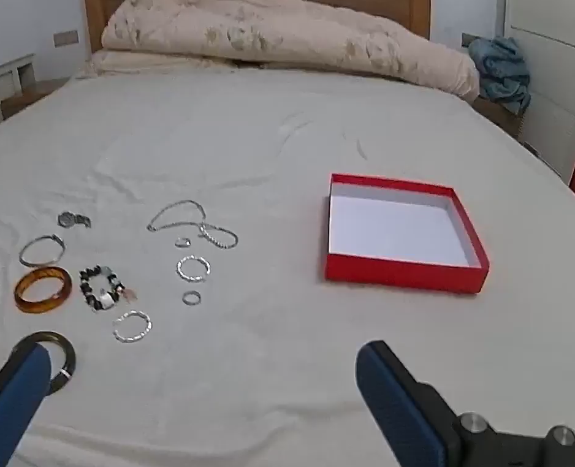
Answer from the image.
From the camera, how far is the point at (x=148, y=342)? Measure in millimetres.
Maybe 333 millimetres.
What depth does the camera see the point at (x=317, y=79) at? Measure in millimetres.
Somewhere near 1300 millimetres.
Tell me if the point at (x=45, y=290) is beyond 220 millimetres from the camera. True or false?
True
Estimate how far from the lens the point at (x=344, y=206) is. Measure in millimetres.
The point at (x=344, y=206) sits about 556 millimetres away.
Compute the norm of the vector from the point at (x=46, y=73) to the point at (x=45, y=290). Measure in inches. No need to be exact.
Somewhere around 82 inches.
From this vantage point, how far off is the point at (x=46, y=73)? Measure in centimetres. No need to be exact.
178 centimetres, roughly.
